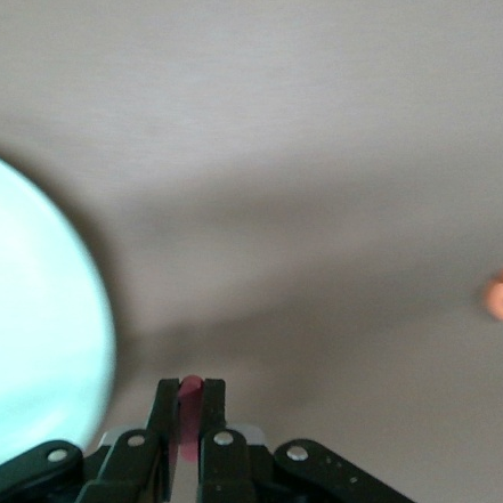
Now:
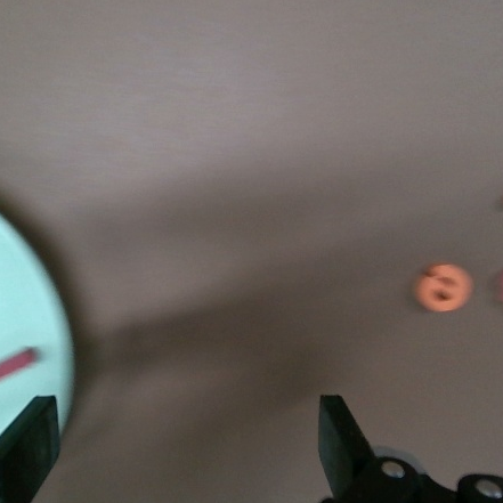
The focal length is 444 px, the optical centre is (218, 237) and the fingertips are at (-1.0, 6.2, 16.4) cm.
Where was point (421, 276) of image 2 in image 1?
[493, 282]
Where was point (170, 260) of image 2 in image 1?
[219, 253]
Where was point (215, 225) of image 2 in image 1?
[267, 217]
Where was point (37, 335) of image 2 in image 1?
[79, 327]
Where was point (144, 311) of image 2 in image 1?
[189, 306]
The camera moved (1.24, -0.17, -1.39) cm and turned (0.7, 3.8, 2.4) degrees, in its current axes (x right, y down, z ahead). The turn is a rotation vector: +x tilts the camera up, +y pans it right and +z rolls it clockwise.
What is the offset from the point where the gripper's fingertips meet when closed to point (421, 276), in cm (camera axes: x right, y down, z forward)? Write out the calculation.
Match in image 1: (493, 282)
Lens distortion: small
Corrected for the turn = (493, 282) rotated by (-0.7, -3.8, -2.4) degrees = (456, 275)
Parallax in x = 456 - 421 = 35 px
Pixels from centre = 456 - 218 = 238 px
Depth = (focal length * move right - pixels from centre * move ahead) / parallax = (444 * 1.24 - 238 * (-1.39)) / 35 = (550.56 - (-330.82)) / 35 = 881.38 / 35 = 25.2 cm
Right of the camera = (x - centre x) * depth / focal length = (421 - 218) * 25.2 / 444 = 11.5 cm
Down from the camera = (y - centre y) * depth / focal length = (276 - 237) * 25.2 / 444 = 2.2 cm
Offset = (right, down, depth) - fingertips = (11.5, 2.2, 25.2) - (-1.0, 6.2, 16.4) = (12.5, -4.0, 8.8) cm
Is that point where the fingertips would close? no
